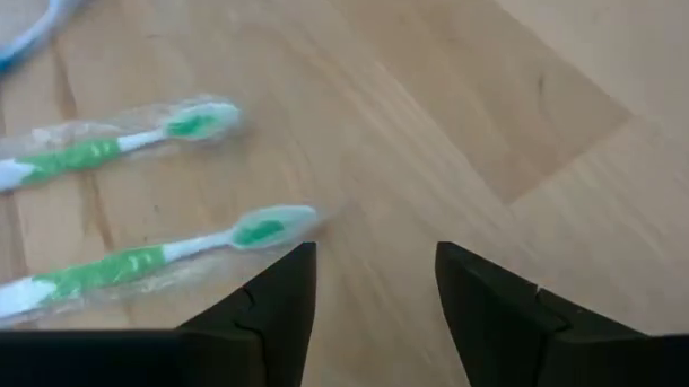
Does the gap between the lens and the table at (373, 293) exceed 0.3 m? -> No
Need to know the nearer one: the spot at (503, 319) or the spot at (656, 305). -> spot at (503, 319)
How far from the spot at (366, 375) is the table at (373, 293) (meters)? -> 0.025
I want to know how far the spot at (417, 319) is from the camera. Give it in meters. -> 0.114
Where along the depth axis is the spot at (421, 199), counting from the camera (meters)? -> 0.126
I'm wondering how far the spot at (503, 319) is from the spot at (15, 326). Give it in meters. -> 0.199
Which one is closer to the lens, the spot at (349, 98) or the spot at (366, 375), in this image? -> spot at (366, 375)
